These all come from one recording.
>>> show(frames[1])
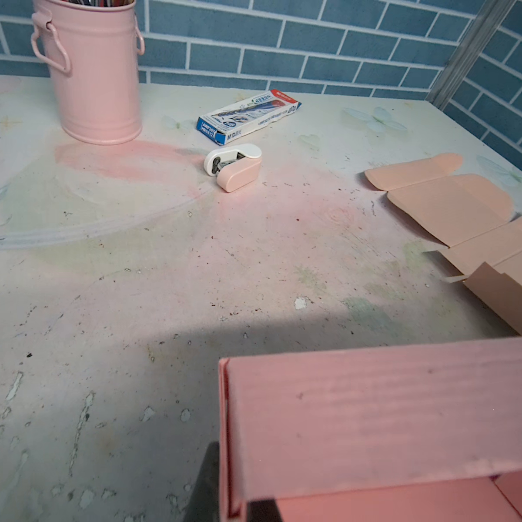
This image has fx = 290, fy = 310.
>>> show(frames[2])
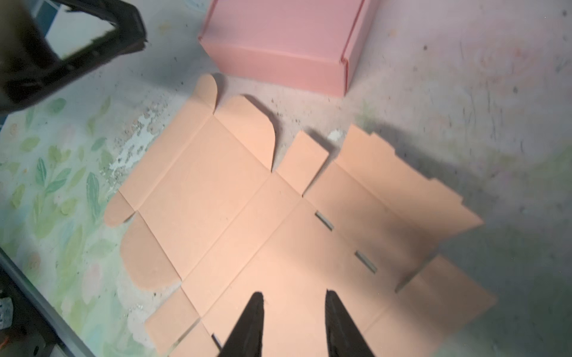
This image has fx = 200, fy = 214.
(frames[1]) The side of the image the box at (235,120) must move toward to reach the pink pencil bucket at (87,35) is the left.
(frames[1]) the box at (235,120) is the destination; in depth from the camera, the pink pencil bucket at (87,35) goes farther
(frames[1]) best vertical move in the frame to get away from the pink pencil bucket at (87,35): down
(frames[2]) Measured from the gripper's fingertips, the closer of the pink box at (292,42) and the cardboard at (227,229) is the cardboard.
